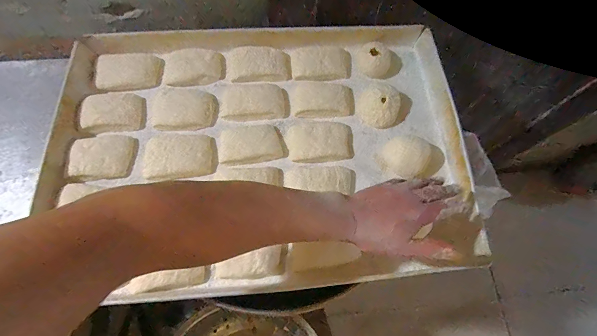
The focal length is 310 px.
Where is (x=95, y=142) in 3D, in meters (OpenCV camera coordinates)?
(-0.317, -0.040, 0.483)

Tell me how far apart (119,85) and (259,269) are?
396mm

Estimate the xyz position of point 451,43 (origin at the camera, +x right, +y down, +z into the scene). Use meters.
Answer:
(0.412, -0.335, 0.830)

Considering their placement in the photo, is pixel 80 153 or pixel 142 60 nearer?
pixel 80 153

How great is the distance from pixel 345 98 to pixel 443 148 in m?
0.18

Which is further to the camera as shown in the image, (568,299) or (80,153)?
(568,299)

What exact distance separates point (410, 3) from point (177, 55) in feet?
1.34

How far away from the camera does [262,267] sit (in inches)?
16.54

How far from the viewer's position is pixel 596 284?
124.4 cm

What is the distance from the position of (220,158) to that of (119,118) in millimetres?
185

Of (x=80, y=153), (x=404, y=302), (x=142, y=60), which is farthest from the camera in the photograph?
(x=404, y=302)

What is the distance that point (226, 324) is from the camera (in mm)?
746

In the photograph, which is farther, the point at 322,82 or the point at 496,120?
the point at 496,120

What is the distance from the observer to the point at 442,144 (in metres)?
0.51

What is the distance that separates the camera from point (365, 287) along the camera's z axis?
120.0 cm

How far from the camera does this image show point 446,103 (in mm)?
503

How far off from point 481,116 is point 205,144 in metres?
0.79

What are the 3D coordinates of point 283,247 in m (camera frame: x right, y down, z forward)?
(-0.021, 0.114, 0.443)

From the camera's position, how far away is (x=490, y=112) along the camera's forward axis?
0.87 m

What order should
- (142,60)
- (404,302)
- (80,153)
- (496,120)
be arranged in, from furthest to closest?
(404,302) → (496,120) → (142,60) → (80,153)

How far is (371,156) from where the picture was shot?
51.3 centimetres

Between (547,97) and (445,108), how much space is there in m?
0.50

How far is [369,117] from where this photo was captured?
20.32 inches
